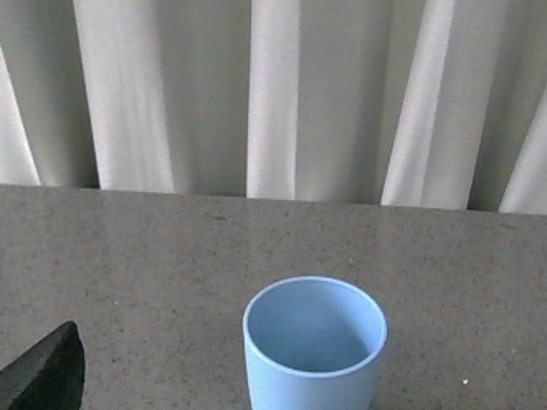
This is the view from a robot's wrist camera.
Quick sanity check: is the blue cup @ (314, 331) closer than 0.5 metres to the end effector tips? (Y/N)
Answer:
Y
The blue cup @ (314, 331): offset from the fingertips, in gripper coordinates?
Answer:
right: 0.007 metres, down: 0.202 metres, forward: 0.239 metres
